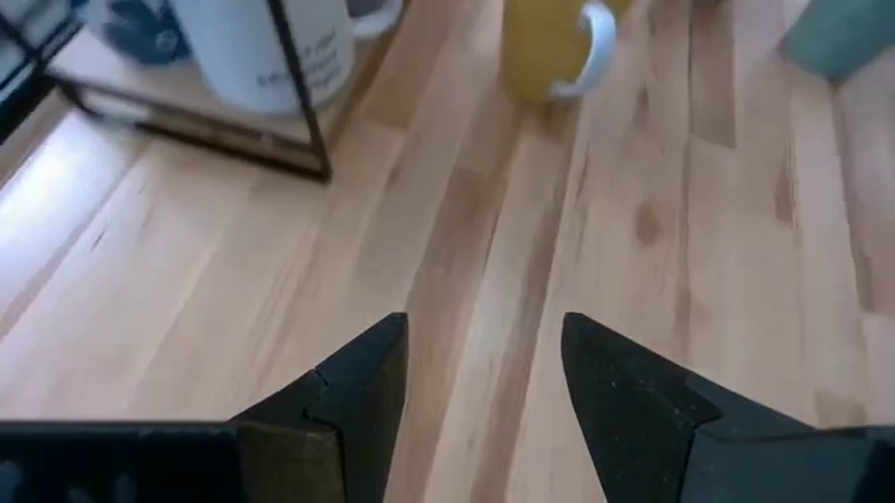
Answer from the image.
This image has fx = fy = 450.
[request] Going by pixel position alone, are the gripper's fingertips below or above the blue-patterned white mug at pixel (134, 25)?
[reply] below
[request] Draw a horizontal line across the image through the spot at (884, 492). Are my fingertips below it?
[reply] no
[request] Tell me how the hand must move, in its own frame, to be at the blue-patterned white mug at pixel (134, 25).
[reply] 0.196 m left; 0.093 m up; 0.195 m forward
